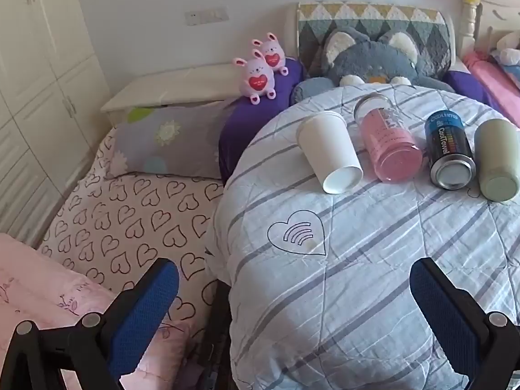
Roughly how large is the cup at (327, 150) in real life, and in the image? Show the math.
Physical size ~ 10.6 cm
Opposite edges: (313, 115), (345, 191)
Size in the image = sqrt((345 - 313)**2 + (191 - 115)**2) = 82 px
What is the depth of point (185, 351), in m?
0.537
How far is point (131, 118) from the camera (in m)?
1.159
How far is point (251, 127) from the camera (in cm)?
76.3
